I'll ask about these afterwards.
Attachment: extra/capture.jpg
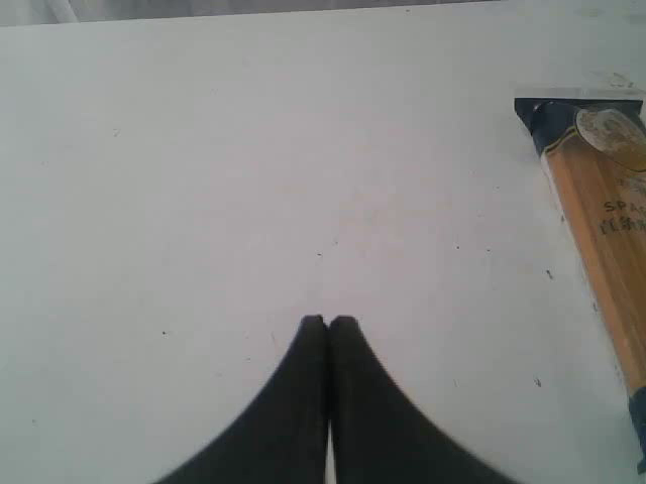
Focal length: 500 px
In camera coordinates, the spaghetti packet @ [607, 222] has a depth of 11.8 inches.
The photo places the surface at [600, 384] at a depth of 10.4 inches.
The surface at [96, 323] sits 12.4 inches from the camera.
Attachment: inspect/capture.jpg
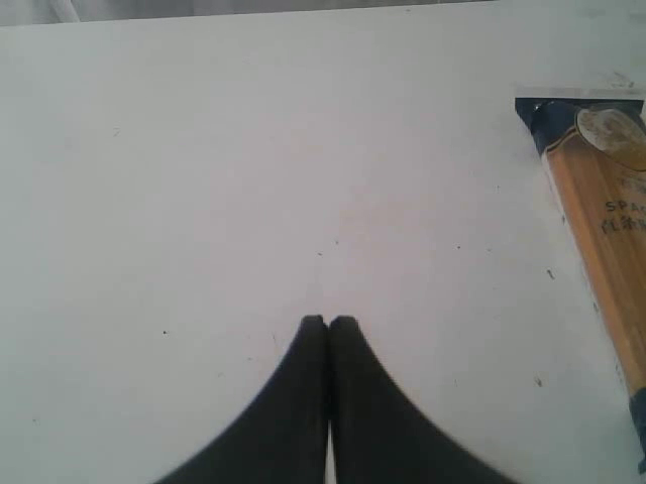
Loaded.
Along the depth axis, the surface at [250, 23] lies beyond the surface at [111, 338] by 13.4 inches.
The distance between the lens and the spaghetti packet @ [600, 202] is 12.2 inches.
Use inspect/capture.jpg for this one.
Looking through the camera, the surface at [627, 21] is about 21.8 inches away.
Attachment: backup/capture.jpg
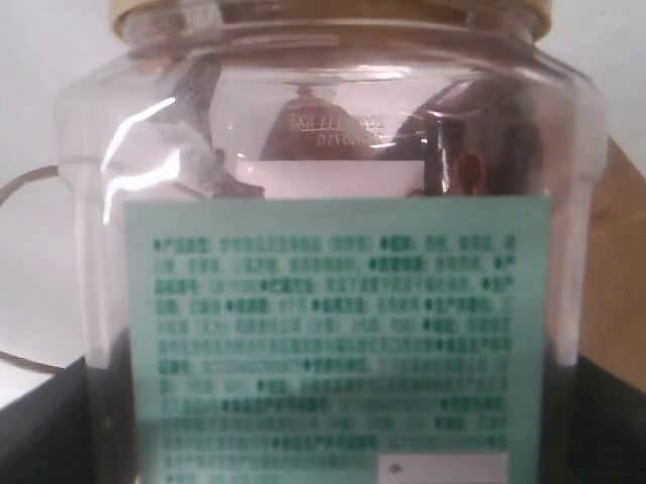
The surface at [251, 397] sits 2.4 inches from the camera.
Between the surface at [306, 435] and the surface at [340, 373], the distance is 0.3 inches.
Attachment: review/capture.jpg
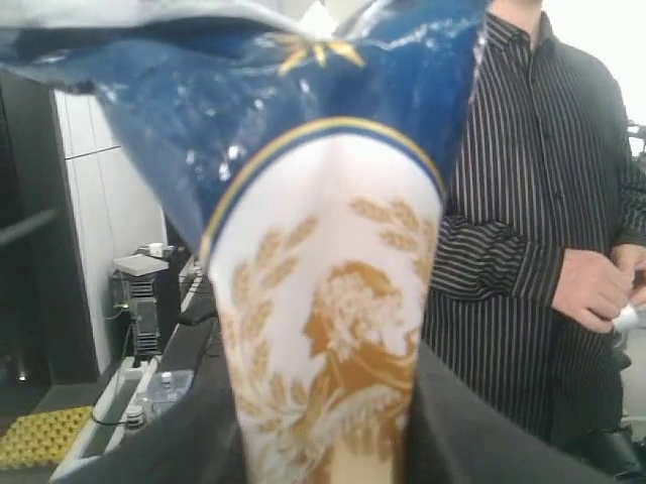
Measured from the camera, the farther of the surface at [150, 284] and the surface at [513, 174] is the surface at [150, 284].
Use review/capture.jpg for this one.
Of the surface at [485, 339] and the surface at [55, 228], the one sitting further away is the surface at [55, 228].
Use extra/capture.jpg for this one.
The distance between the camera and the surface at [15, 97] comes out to 21.5 inches.
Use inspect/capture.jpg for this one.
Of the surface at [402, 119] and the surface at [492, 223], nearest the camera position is the surface at [492, 223].
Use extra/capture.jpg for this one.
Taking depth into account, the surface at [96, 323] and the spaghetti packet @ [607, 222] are 12.5 inches apart.
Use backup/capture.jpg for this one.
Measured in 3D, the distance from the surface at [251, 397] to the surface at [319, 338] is 0.4 inches.
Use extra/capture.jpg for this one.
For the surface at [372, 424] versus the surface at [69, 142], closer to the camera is the surface at [372, 424].
